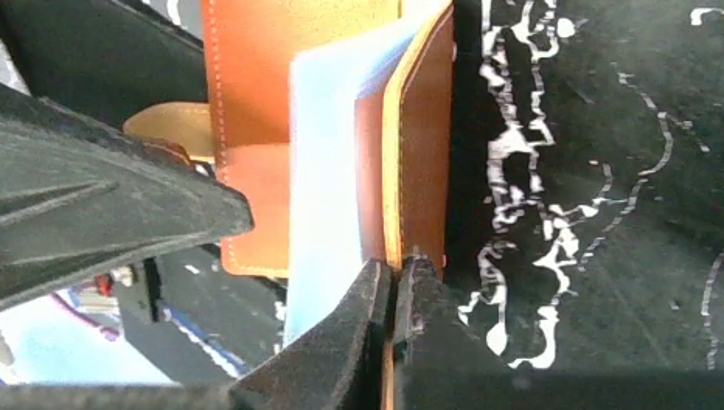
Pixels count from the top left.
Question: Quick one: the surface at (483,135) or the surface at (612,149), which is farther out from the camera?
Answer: the surface at (483,135)

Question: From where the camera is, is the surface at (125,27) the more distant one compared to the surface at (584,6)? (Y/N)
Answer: Y

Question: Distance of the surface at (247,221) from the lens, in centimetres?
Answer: 18.2 cm

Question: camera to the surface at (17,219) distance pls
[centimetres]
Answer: 17.0 cm

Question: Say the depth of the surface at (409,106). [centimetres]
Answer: 15.3 cm

